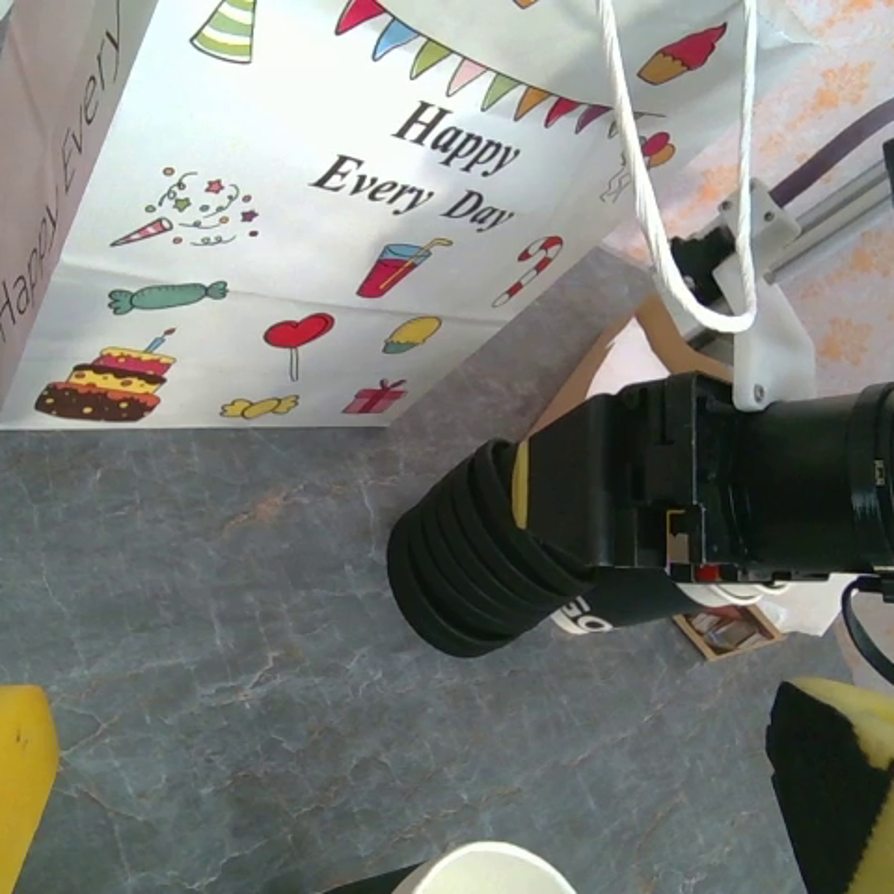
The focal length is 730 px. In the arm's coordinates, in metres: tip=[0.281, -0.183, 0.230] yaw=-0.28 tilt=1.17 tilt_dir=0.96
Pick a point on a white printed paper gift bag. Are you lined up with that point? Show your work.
White printed paper gift bag: at (254, 213)
Where the gripper would land if lowered vertically: (7, 857)
Error right in the picture ~ -0.009 m (measured parallel to the ground, though from here the point appears right of the landing spot)
Error up in the picture ~ 0.167 m
Picture right, in the arm's axes = (cos(yaw), sin(yaw)) = (cos(-0.28), sin(-0.28)) = (0.961, -0.276)
Picture up, in the arm's axes = (-sin(yaw), cos(yaw)) = (0.276, 0.961)
Move = error right * picture right + error up * picture up = -0.009 * (0.961, -0.276) + 0.167 * (0.276, 0.961) = (0.037, 0.163) m
Target = tip + move = (0.281, -0.183) + (0.037, 0.163) = (0.318, -0.020) m
Length of the move = sqrt(0.037**2 + 0.163**2) = 0.167 m
Lined up (within 0.02 m)? 0.167 >= 0.02, so no
